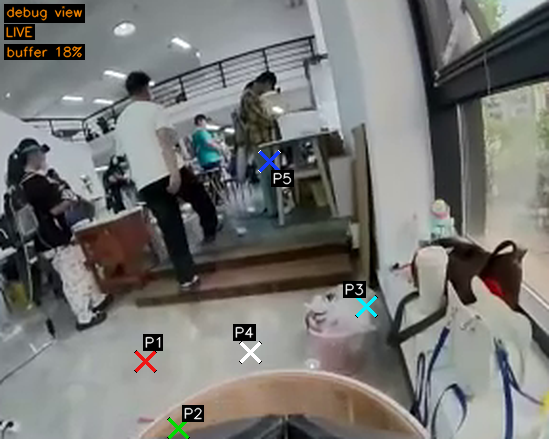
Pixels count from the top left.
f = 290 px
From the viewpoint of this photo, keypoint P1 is one hundred forty-eight centimetres away.
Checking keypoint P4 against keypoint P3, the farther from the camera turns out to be keypoint P4.
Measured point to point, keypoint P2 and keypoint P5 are two hundred seventy-nine centimetres apart.
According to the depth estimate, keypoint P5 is three hundred nine centimetres from the camera.
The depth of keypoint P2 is fifty-two centimetres.
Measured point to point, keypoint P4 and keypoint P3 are sixty-nine centimetres apart.
